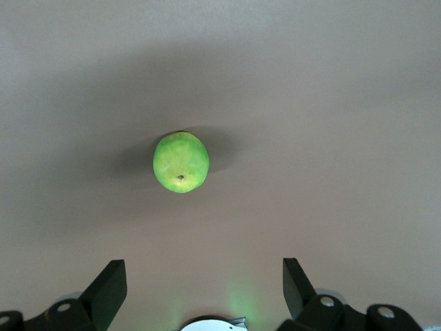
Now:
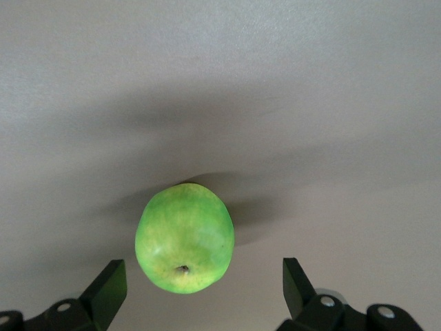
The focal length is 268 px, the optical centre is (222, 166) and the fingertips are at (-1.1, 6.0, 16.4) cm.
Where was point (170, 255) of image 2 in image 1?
[174, 168]
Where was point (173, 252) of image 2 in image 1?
[176, 167]
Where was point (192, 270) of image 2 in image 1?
[186, 177]
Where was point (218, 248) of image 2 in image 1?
[200, 166]
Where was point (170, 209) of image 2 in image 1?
[173, 145]
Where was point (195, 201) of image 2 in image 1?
[187, 141]
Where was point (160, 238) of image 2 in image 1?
[169, 159]
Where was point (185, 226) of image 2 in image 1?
[182, 153]
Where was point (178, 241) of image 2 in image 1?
[178, 161]
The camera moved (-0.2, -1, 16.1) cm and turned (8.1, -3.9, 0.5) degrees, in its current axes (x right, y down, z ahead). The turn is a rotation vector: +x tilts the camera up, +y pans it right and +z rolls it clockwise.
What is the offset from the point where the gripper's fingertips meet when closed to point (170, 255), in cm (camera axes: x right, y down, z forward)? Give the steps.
Match in image 1: (174, 168)
Lens distortion: small
Without the rotation = (174, 168) rotated by (-8.1, 3.9, -0.5) degrees = (192, 206)
Disparity in y = 206 - 255 = -49 px
Pixels from centre = 206 - 166 = 40 px
Depth = (focal length · move down - pixels from centre · move ahead) / disparity = (268 · (-1) - 40 · 16.1) / (-49) = (-268 - 644) / (-49) = -912 / (-49) = 18.6 cm
Right of the camera = (x - centre x) · depth / focal length = (170 - 222) · 18.6 / 268 = -3.6 cm
Down from the camera = (y - centre y) · depth / focal length = (255 - 166) · 18.6 / 268 = 6.2 cm
From the fingertips = (right, down, depth) - fingertips = (-3.6, 6.2, 18.6) - (-1.1, 6.0, 16.4) = (-2.5, 0.2, 2.2) cm
Is that point where the fingertips would close? no
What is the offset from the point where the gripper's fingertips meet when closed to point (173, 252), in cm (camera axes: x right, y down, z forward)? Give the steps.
Match in image 1: (176, 167)
Lens distortion: small
Without the rotation = (176, 167) rotated by (-8.1, 3.9, -0.5) degrees = (194, 205)
Disparity in y = 205 - 252 = -47 px
Pixels from centre = 205 - 166 = 39 px
Depth = (focal length · move down - pixels from centre · move ahead) / disparity = (268 · (-1) - 39 · 16.1) / (-47) = (-268 - 627.9) / (-47) = -895.9 / (-47) = 19.1 cm
Right of the camera = (x - centre x) · depth / focal length = (173 - 222) · 19.1 / 268 = -3.5 cm
Down from the camera = (y - centre y) · depth / focal length = (252 - 166) · 19.1 / 268 = 6.1 cm
From the fingertips = (right, down, depth) - fingertips = (-3.5, 6.1, 19.1) - (-1.1, 6.0, 16.4) = (-2.4, 0.1, 2.7) cm
Is that point where the fingertips would close? no
